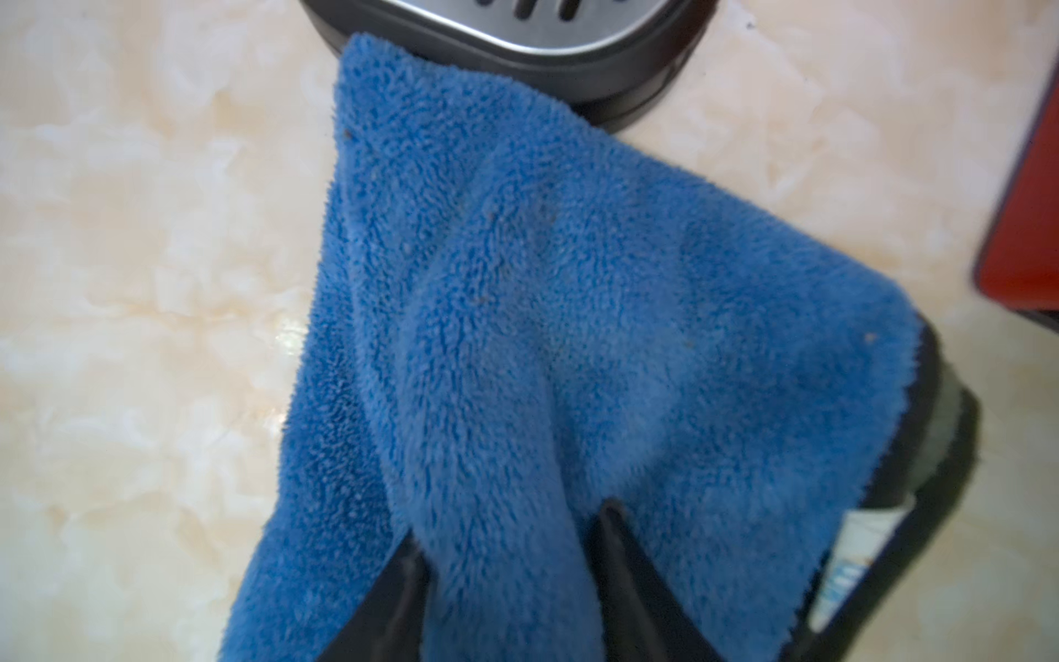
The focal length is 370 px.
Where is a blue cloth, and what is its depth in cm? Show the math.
Pixel: (573, 286)
Opposite edges: (305, 351), (876, 466)
Size in pixels = √((876 − 305)² + (466 − 351)²) = 582 px
Physical size ≈ 14.6 cm
Distance from the camera = focal length × physical size / size in pixels = 370 × 14.6 / 582 = 9.3 cm
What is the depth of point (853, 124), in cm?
10.2
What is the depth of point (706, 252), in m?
0.096
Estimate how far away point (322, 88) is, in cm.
10.8
